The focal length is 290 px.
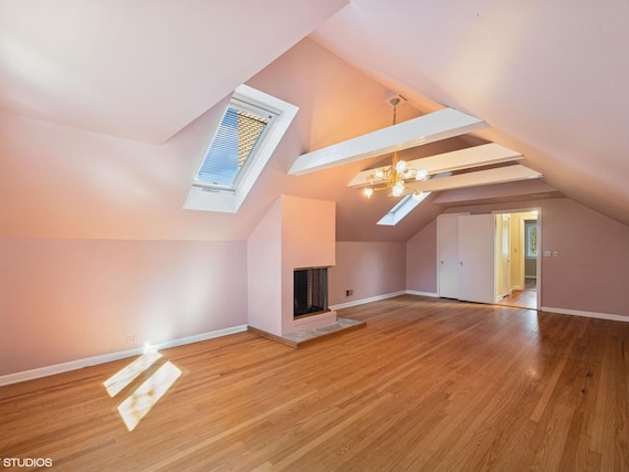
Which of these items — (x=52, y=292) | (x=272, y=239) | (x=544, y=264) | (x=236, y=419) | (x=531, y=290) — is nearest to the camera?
(x=236, y=419)

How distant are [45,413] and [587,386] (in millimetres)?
4940

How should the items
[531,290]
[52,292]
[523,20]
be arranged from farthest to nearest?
[531,290], [52,292], [523,20]

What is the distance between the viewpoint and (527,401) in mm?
2604

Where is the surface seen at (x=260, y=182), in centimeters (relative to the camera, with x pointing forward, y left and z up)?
(377, 70, 68)

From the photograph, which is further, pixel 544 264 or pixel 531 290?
pixel 531 290

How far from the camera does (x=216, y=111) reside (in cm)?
274

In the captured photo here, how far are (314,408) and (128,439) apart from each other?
1.40m

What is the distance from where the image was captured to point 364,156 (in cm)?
312

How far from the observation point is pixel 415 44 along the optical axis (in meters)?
1.58

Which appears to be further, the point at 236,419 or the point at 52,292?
the point at 52,292

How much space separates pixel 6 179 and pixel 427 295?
7742 mm

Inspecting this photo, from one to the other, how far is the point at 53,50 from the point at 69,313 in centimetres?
295

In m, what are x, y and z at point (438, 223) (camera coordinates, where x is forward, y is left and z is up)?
(7.32, -3.09, 0.31)

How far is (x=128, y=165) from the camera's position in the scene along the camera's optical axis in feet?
9.21

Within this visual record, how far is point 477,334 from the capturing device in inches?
178

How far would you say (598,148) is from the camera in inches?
71.4

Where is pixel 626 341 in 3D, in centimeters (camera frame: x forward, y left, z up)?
(413, -440, -148)

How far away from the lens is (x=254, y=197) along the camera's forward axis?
3955mm

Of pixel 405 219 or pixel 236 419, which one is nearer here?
pixel 236 419

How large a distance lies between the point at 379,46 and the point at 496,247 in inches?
239

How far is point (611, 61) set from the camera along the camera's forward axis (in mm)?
906

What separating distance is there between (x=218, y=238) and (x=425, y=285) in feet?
18.2
